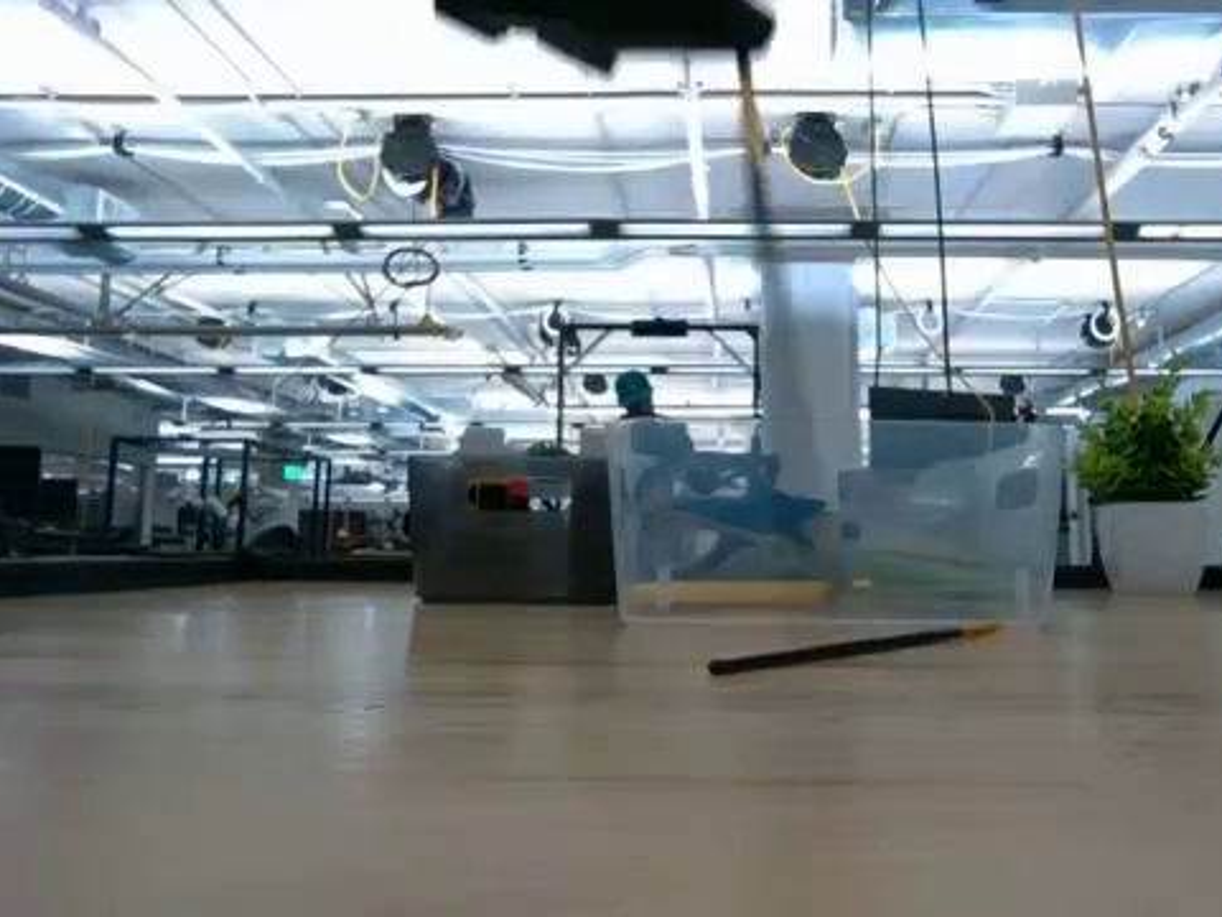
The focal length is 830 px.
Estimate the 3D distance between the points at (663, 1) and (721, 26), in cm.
1.8
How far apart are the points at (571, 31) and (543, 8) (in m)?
0.01
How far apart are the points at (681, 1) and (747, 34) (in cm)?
2.0
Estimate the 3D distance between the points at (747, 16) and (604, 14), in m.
0.04
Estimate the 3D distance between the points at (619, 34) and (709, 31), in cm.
2.7
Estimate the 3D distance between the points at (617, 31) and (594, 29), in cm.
0.7
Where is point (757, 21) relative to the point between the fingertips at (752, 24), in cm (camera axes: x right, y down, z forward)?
0.1, 0.0, 0.0
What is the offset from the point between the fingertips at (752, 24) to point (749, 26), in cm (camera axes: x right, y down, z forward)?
-0.1, 0.2, -0.3
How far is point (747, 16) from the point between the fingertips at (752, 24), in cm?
0.5
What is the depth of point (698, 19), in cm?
23.4
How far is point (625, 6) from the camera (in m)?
0.23
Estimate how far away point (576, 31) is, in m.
0.24
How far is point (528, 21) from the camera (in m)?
0.23
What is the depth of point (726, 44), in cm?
24.0
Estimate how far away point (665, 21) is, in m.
0.23
